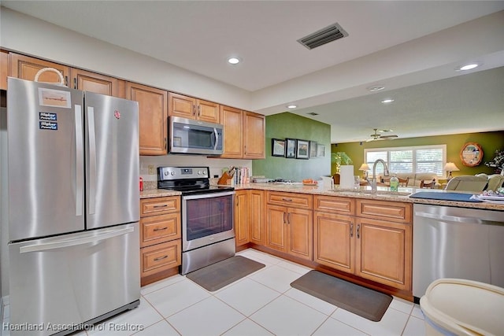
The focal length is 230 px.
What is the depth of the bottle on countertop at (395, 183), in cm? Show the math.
Edges: (394, 175), (394, 191)
True size ≈ 17.3 cm
Size in the image = 191 - 175 = 16 px
Distance from the camera = focal length * true size / size in the image = 230 * 17.3 / 16 = 248.7 cm
